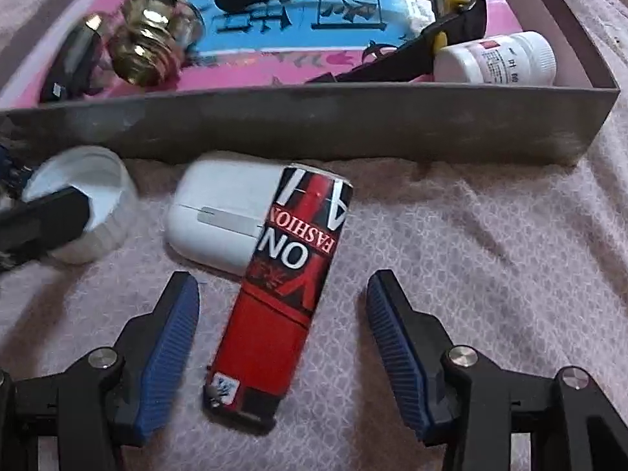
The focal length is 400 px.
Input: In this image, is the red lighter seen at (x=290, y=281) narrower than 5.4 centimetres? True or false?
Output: true
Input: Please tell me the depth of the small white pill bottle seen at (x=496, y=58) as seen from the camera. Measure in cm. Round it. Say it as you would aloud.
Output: twelve centimetres
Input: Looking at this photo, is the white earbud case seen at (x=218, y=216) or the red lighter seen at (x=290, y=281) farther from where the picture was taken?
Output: the white earbud case
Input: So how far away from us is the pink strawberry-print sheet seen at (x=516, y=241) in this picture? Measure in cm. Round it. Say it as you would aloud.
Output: twelve centimetres
